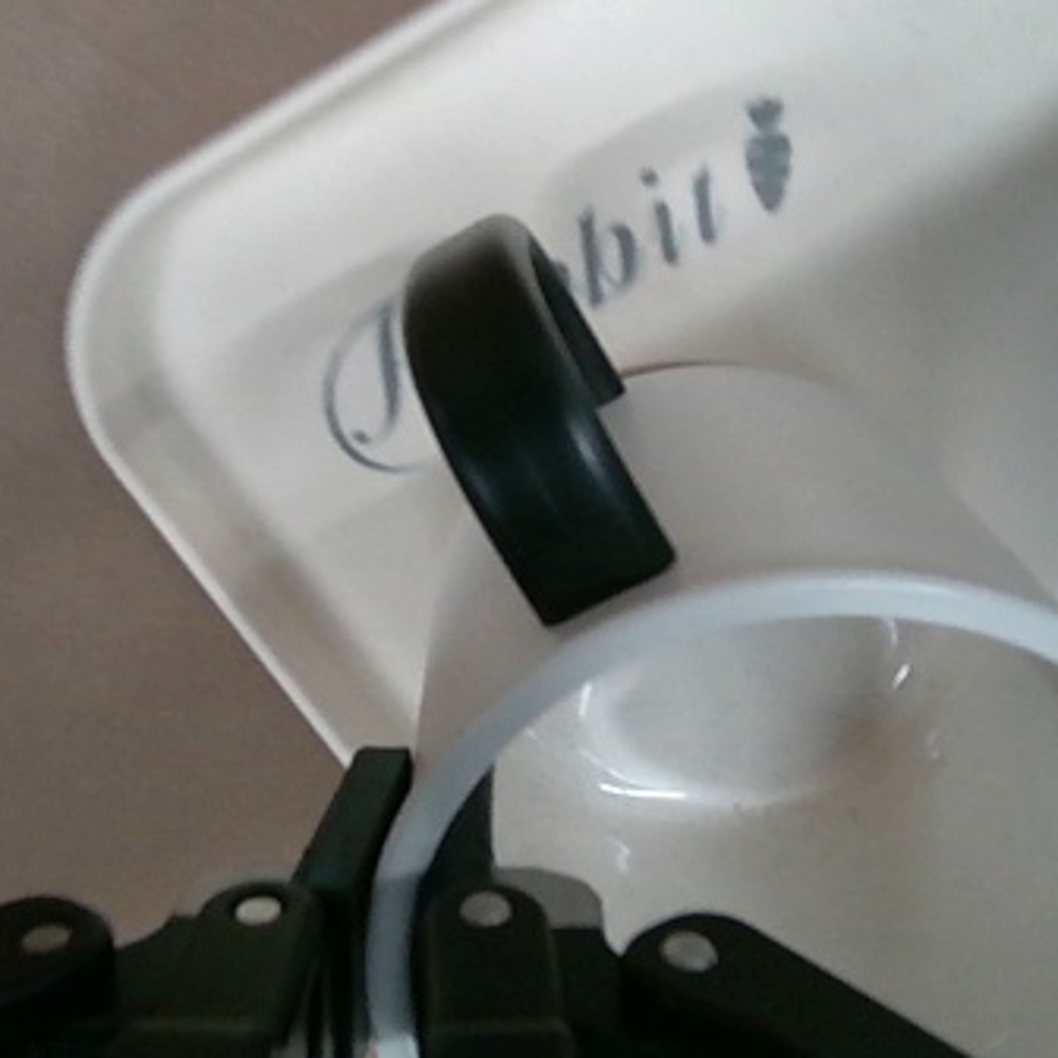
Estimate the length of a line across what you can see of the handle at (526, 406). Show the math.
Actual size ≈ 3.6 cm
Edges: (445, 243), (619, 592)
Size in the image = √((619 - 445)² + (592 - 243)²) = 390 px
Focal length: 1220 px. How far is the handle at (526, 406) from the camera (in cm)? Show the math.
Distance from the camera = focal length · actual size / size in the image = 1220 · 3.6 / 390 = 11.3 cm
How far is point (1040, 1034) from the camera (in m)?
0.143
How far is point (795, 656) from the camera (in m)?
0.193
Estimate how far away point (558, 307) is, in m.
0.139
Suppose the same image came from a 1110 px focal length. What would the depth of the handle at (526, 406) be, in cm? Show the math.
Distance from the camera = focal length · actual size / size in the image = 1110 · 3.6 / 390 = 10.2 cm
